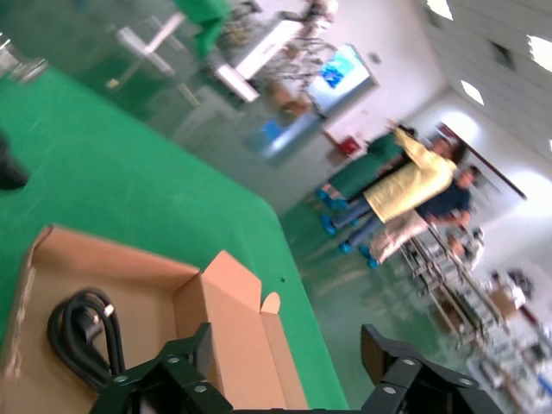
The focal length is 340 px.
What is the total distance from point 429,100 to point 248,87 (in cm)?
378.3

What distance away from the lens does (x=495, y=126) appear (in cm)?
557.7

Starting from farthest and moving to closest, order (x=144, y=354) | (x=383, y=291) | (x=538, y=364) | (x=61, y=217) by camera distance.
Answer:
(x=538, y=364) > (x=383, y=291) > (x=61, y=217) > (x=144, y=354)

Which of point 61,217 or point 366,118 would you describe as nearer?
point 61,217

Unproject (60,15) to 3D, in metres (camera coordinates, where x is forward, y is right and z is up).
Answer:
(2.338, -1.518, 1.348)

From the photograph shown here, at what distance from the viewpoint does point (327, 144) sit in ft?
20.436

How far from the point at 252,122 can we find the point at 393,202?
1826 millimetres

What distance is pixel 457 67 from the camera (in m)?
5.421

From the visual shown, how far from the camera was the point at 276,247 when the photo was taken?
2.409 ft

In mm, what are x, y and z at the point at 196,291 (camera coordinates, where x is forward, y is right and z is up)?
(404, -98, -100)

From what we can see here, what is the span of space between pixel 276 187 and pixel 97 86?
1.669m

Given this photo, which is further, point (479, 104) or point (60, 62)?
point (479, 104)

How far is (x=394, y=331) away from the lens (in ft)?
10.126

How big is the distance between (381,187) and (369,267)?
1.003 metres

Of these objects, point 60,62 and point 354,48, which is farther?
point 354,48

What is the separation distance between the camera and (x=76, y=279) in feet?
1.122

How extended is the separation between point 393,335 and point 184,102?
275.2 cm

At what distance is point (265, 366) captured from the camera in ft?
1.533

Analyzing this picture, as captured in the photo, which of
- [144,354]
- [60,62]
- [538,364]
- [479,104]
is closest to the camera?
[144,354]

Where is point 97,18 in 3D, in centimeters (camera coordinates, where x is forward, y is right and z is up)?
(272.9, -147.6, 155.2)

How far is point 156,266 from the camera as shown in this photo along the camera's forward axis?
1.248 feet

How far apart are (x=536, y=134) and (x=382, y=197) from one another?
3272 mm

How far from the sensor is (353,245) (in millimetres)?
3477
